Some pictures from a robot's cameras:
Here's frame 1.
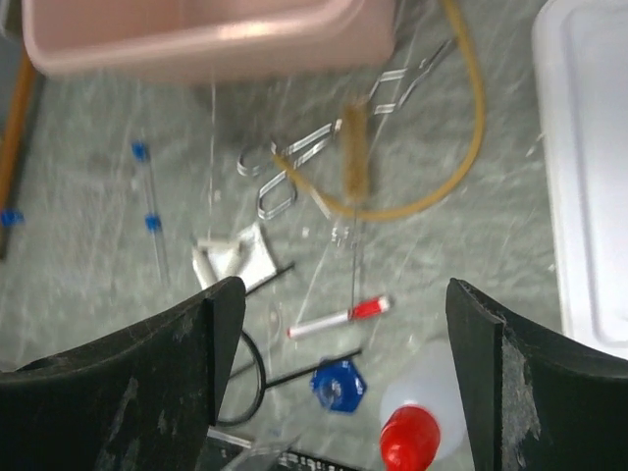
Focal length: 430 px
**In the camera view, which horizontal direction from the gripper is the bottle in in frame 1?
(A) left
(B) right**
(B) right

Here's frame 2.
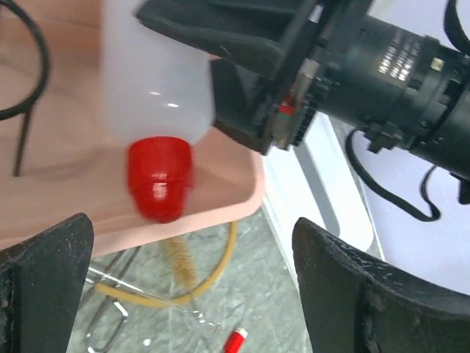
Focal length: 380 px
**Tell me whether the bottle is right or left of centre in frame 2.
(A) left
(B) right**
(A) left

